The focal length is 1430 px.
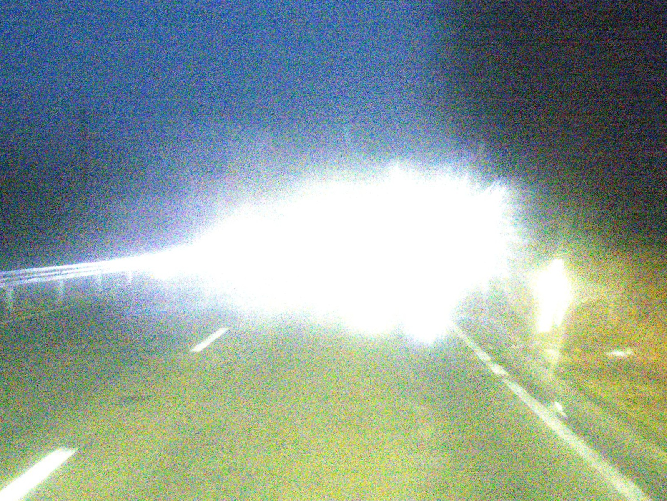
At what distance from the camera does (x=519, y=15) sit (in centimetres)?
3393

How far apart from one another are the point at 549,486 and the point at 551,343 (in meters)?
8.78

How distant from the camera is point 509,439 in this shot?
9.88m

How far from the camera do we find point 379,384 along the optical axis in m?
13.2

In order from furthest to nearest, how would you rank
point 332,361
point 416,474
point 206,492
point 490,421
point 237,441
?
point 332,361 → point 490,421 → point 237,441 → point 416,474 → point 206,492

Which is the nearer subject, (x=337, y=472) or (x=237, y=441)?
(x=337, y=472)

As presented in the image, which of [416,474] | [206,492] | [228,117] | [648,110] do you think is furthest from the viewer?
[228,117]

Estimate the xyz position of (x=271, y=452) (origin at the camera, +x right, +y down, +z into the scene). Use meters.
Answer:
(-0.41, 1.32, 9.42)

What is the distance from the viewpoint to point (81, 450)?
9.35 meters

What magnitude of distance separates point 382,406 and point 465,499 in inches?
158

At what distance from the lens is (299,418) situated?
11.1 m

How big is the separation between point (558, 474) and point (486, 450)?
3.23ft

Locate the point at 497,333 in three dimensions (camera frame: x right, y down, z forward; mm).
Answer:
(2175, 1090, 18865)

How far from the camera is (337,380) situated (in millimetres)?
14044

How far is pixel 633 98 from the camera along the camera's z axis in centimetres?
2498

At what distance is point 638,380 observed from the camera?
12596 millimetres

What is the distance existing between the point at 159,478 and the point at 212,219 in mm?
54227

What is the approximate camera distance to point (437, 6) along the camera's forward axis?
1269 inches

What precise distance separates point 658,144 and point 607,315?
480 cm

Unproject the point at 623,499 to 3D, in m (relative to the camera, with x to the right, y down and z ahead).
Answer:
(1.58, 1.35, 7.78)

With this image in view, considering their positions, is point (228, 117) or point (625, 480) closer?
point (625, 480)

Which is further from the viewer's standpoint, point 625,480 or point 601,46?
point 601,46

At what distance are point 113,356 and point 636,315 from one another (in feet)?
20.7
